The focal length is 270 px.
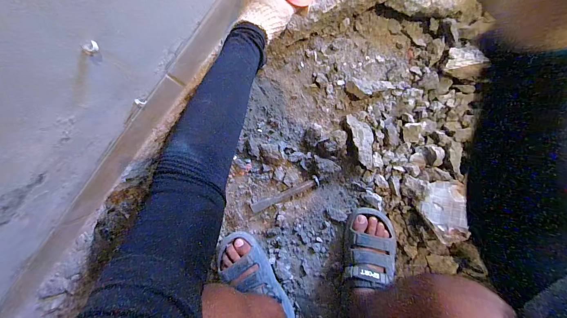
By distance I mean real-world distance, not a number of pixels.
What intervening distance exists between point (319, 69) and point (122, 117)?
417 mm

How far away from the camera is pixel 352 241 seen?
60.2 cm

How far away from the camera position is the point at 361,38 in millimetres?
627

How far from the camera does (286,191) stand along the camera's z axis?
2.080 feet

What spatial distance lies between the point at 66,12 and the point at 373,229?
0.620m

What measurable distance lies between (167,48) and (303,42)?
0.317 metres

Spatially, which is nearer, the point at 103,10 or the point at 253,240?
the point at 103,10

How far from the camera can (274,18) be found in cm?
42.5

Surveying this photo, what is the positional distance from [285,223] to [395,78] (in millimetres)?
432

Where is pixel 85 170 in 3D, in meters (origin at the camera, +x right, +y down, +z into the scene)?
(-0.320, 0.018, 0.434)

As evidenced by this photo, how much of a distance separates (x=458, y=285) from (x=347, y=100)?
1.482 ft

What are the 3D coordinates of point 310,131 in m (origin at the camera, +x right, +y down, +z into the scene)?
(0.061, -0.062, 0.618)

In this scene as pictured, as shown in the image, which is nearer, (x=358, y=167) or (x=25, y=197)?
(x=25, y=197)

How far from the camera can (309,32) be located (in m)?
0.587

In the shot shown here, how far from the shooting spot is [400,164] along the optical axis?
2.045ft

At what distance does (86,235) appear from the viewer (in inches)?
23.00

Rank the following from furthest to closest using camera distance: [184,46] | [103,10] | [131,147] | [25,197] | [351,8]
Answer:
[351,8] > [131,147] > [184,46] > [25,197] > [103,10]

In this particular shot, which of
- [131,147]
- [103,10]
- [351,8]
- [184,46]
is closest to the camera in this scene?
[103,10]

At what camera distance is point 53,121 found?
310 mm

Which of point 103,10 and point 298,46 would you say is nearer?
point 103,10

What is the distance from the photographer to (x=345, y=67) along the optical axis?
62.7 cm

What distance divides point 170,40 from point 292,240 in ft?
1.611

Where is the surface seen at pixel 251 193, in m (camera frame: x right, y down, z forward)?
(-0.076, 0.081, 0.638)
